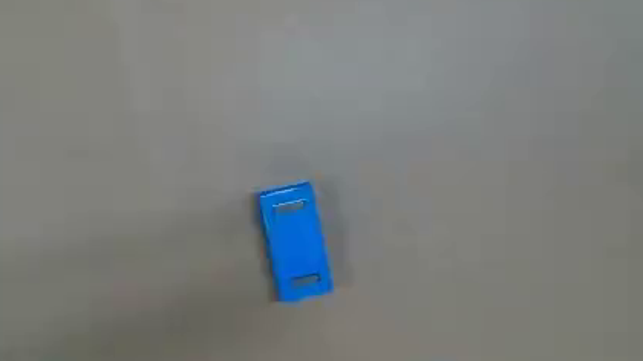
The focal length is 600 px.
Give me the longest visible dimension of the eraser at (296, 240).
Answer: 0.109 metres.
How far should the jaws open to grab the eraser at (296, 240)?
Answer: 0.058 metres.
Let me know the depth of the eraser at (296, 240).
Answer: 0.559 metres.
